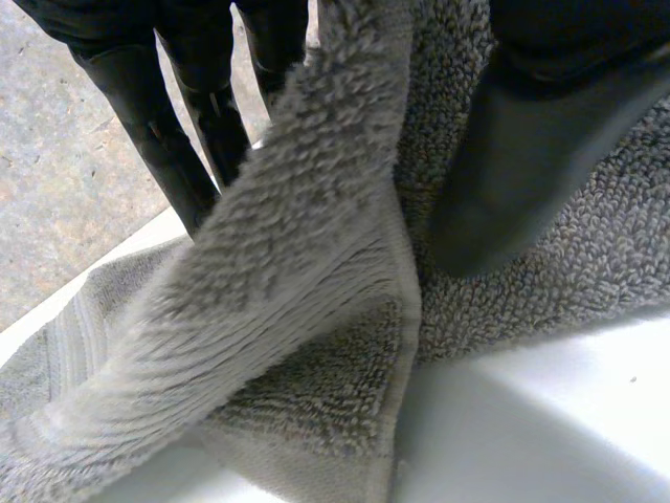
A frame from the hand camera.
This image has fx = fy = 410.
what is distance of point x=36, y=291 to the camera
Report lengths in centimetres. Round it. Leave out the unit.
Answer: 57
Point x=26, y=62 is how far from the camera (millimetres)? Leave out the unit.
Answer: 518
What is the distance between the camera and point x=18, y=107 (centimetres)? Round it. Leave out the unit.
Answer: 52
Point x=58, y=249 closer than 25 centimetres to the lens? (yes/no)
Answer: no
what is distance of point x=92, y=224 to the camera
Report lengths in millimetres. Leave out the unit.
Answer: 589
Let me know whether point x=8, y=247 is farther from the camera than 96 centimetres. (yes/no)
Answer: no
